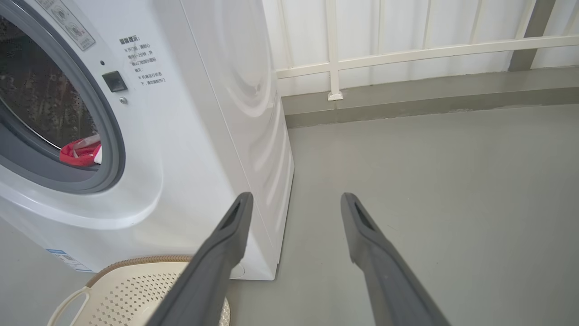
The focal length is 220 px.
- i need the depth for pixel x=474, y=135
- ~76.3 cm
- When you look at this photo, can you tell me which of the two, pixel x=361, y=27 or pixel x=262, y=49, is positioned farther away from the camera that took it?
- pixel x=361, y=27
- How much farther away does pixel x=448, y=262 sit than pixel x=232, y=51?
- ~12.4 cm
